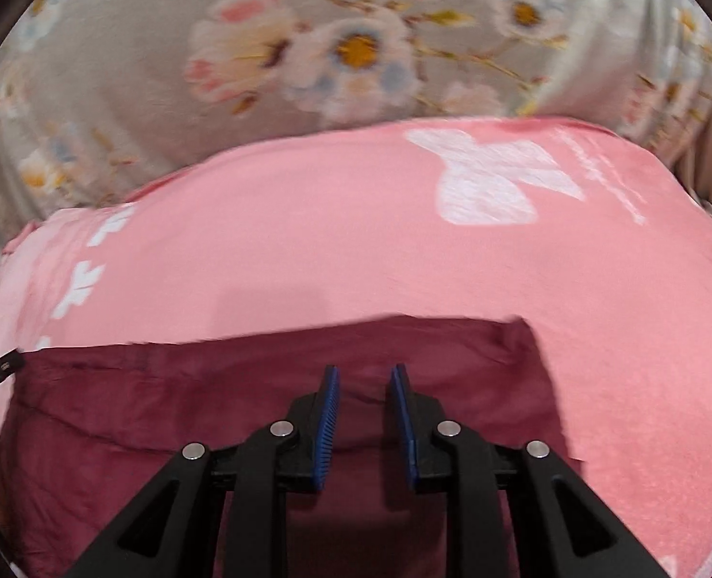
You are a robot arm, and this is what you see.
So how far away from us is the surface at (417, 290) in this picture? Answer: 218 millimetres
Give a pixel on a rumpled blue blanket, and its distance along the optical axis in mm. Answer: Not in view
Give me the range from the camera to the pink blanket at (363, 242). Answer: 262 millimetres
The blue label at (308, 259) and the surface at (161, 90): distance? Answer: No blue label in this image
